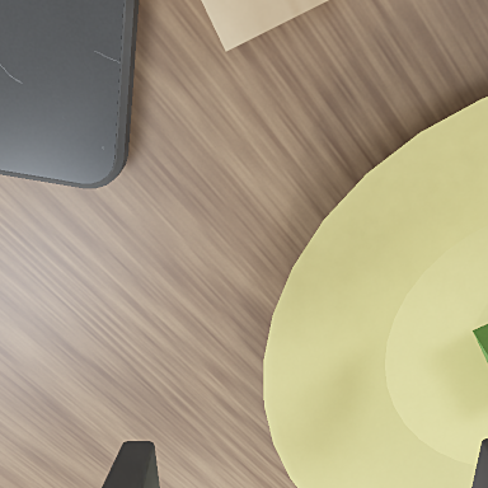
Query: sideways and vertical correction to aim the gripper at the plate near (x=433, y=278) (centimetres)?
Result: 3.9 centimeters right, then 1.9 centimeters up
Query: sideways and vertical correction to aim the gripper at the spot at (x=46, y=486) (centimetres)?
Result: 9.5 centimeters left, then 6.9 centimeters down
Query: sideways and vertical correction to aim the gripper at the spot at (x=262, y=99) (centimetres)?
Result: 1.2 centimeters left, then 7.1 centimeters up
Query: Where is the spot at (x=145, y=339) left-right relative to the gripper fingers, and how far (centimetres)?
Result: 5.1 centimeters left
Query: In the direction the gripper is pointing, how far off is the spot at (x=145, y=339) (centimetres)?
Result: 5.8 centimeters
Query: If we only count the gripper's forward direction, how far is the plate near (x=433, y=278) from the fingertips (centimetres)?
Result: 5.4 centimeters
